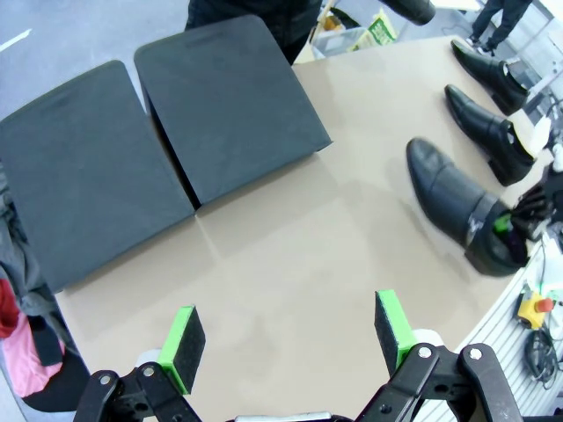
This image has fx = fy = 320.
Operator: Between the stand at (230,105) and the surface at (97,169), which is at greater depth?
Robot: The stand at (230,105) is further away.
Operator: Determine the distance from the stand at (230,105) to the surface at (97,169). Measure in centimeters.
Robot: I get 19.9 cm.
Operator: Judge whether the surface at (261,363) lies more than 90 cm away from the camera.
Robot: no
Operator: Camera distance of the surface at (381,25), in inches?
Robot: Around 64.3 in.
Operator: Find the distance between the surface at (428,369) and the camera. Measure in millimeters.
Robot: It's about 84 mm away.
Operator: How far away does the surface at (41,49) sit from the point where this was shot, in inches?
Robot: Approximately 54.8 in.
